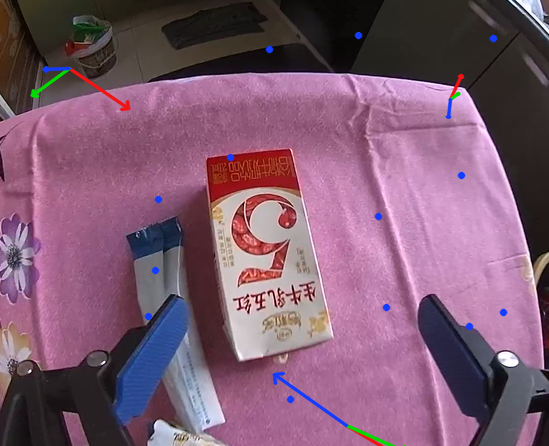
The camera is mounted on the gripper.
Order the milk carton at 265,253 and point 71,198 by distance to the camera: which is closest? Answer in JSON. {"answer": "milk carton at 265,253"}
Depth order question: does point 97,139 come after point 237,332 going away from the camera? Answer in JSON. {"answer": true}
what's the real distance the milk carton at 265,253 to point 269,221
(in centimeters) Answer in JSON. {"answer_cm": 1.8}
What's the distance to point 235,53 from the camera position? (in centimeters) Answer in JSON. {"answer_cm": 118.3}
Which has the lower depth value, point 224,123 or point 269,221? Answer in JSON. {"answer": "point 269,221"}
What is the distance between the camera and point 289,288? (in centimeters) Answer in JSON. {"answer_cm": 14.8}
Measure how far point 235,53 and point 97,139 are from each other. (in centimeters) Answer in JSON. {"answer_cm": 123.7}
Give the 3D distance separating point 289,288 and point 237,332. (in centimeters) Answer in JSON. {"answer_cm": 3.5}
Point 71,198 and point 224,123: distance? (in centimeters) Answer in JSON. {"answer_cm": 12.6}
